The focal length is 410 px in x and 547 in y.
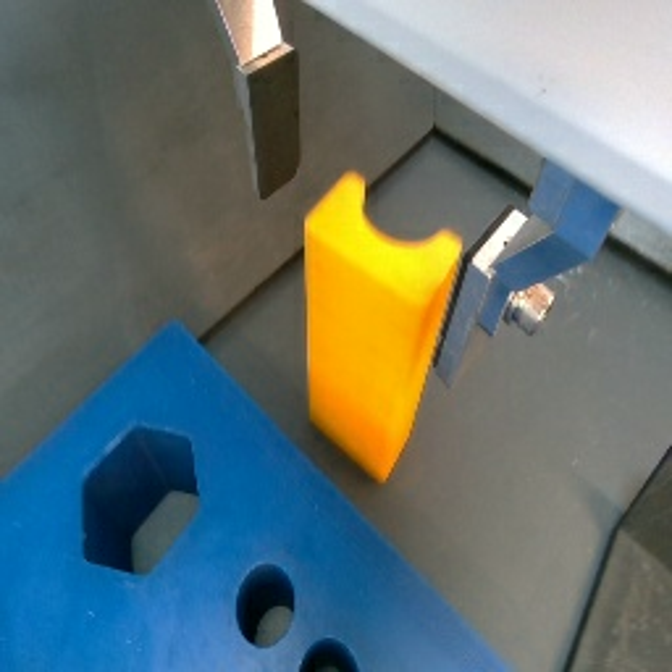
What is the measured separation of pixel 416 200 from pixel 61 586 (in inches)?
10.53

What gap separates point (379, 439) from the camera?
18.0 cm

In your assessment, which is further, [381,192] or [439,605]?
[381,192]

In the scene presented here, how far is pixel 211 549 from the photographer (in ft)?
0.454

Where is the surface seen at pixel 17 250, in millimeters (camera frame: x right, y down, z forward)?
(-141, -30, 184)

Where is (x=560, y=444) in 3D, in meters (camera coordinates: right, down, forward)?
(0.122, 0.042, 0.215)

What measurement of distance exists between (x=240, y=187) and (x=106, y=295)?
8.7cm

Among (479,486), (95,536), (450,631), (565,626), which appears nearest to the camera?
(450,631)

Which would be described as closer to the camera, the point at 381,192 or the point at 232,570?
the point at 232,570

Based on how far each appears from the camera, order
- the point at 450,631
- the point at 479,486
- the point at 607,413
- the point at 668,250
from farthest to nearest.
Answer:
the point at 668,250
the point at 607,413
the point at 479,486
the point at 450,631

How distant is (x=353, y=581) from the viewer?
0.442 feet

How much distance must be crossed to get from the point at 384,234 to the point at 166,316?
149 millimetres

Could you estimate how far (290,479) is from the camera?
15.1 cm

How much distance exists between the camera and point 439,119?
0.335 metres

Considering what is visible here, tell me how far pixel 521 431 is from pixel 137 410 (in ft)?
0.615

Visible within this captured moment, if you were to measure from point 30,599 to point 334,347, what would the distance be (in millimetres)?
120

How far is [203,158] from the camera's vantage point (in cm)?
23.0

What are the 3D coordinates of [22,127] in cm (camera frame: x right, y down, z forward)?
(-13.9, -7.2, 18.4)

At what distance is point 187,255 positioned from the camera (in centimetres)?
22.7

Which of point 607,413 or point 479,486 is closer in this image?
point 479,486

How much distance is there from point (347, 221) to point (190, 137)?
0.425ft

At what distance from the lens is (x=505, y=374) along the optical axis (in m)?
0.235

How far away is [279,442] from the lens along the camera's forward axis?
158mm
